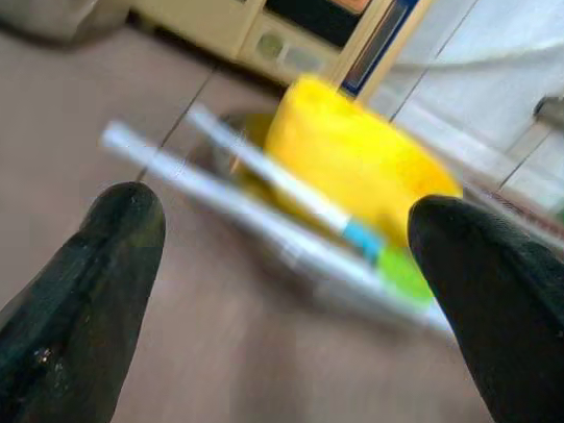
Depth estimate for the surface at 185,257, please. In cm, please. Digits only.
17

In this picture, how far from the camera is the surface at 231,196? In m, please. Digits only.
0.15

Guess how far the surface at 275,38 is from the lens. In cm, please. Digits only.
32

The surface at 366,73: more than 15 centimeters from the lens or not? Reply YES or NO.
YES

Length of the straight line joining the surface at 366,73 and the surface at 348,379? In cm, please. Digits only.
26

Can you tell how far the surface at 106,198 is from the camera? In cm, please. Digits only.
9

